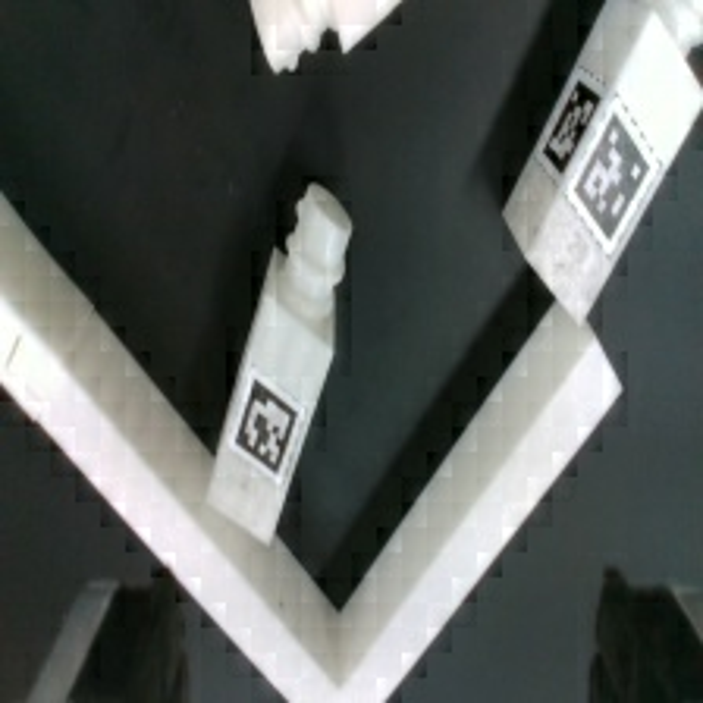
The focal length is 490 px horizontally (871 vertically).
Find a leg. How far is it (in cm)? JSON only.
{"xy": [277, 346], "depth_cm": 19.5}
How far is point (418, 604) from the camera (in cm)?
23.4
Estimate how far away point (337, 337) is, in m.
0.228
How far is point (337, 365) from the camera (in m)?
0.231
